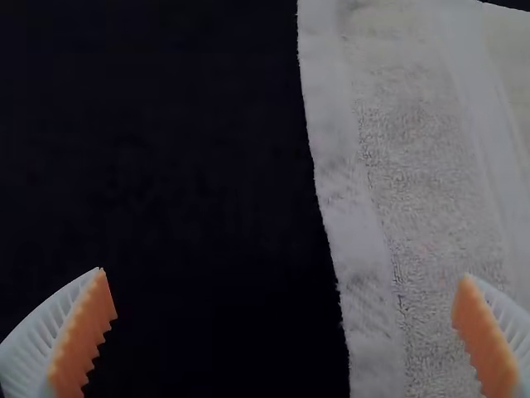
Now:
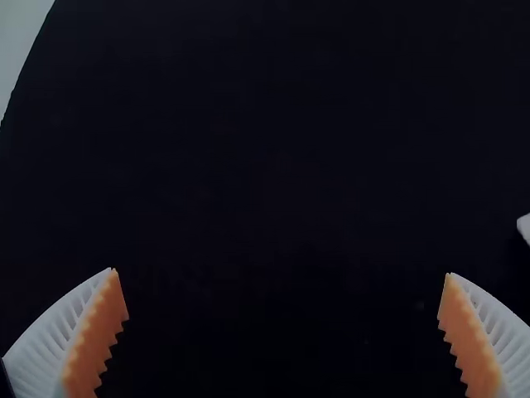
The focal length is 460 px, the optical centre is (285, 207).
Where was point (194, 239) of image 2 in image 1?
[171, 324]
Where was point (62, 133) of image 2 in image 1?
out of view
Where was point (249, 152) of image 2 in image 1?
[276, 161]
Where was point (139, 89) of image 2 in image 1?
[108, 31]
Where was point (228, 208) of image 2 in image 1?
[233, 272]
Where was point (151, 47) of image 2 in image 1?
out of view
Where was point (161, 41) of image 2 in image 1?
out of view
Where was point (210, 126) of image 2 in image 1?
[212, 103]
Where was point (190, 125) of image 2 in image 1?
[177, 99]
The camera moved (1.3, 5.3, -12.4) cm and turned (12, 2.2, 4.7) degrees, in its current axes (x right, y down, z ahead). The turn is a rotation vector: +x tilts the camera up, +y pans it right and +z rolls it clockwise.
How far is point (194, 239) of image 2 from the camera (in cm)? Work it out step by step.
Match in image 1: (171, 324)
Lens distortion: too large to triangulate
Depth by eye ≈ 25.4 cm
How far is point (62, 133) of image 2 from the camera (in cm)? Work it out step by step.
Match in image 1: out of view, so can't triangulate
Depth by eye ≈ 30.1 cm
